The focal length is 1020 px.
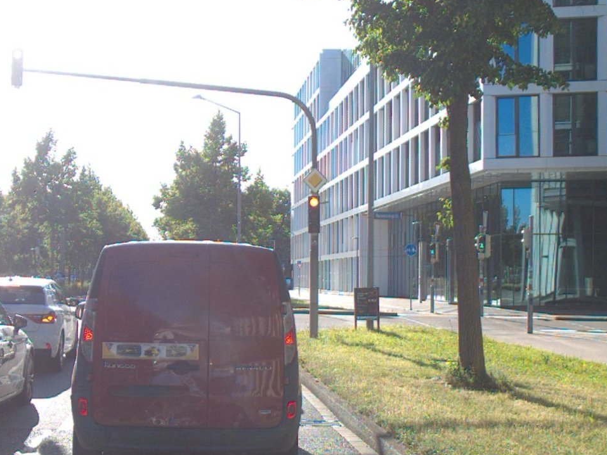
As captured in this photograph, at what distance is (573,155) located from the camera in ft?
165

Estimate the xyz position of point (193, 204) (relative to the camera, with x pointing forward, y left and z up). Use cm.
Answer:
(6564, 711, 143)

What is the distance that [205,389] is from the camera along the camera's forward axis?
750 centimetres

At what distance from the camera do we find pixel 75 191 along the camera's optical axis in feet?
220

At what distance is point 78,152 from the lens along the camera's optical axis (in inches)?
2685

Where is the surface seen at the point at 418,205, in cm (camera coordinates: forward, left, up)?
(7464, -821, 147)

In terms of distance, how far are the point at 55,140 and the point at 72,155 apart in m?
1.61

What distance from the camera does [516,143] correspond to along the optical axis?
2006 inches

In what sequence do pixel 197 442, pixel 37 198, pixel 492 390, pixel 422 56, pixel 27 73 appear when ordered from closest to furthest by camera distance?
1. pixel 197 442
2. pixel 492 390
3. pixel 422 56
4. pixel 27 73
5. pixel 37 198

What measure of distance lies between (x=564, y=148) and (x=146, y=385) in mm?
45816

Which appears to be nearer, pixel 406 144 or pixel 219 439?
pixel 219 439

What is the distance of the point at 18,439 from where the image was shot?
30.6 feet

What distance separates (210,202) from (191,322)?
196 ft

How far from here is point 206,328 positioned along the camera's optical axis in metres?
7.41

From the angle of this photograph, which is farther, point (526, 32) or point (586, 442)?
point (526, 32)

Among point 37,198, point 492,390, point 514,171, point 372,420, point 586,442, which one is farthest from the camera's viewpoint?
point 37,198

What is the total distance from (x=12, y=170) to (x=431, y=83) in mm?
58510

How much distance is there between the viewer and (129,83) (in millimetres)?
23415

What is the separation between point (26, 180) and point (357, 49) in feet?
177

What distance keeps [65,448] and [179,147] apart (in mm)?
61026

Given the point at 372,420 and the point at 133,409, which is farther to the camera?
the point at 372,420

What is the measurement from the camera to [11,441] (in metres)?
9.28

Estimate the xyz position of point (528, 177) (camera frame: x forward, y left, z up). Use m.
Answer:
(55.21, -11.74, 2.45)
